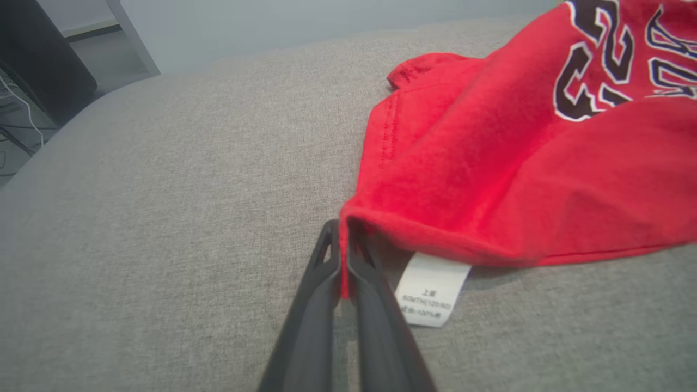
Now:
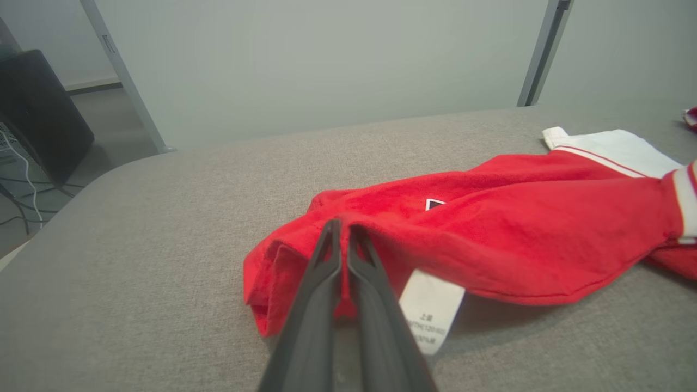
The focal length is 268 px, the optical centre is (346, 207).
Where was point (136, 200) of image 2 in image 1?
[122, 115]
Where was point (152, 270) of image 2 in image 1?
[135, 180]
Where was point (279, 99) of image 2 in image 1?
[282, 19]
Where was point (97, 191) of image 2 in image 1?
[85, 113]
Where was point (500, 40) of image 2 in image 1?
out of view
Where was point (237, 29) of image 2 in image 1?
out of view
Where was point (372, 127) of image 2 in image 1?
[388, 33]
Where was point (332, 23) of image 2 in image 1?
out of view
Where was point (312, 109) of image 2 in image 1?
[319, 32]
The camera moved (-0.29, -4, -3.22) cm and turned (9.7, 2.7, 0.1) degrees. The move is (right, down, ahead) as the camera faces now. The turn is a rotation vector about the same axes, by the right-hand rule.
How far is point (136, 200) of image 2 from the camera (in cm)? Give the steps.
In image 1: (122, 115)
Lens distortion: too large to triangulate
Depth ≈ 29.9 cm
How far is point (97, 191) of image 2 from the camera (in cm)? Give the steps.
In image 1: (85, 113)
Lens distortion: too large to triangulate
Depth ≈ 33.4 cm
